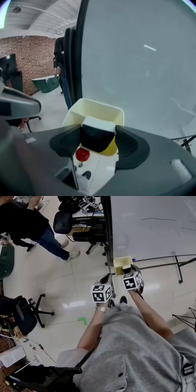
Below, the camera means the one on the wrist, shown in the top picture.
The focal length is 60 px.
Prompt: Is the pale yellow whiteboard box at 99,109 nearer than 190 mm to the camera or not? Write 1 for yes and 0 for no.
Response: 1

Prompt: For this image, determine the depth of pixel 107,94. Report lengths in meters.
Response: 0.126 m

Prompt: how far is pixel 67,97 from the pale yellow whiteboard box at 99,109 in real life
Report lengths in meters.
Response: 0.958 m

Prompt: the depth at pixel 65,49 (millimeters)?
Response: 88 mm

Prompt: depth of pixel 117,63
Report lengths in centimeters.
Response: 8.8 cm

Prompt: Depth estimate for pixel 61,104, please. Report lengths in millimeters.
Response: 1391 mm

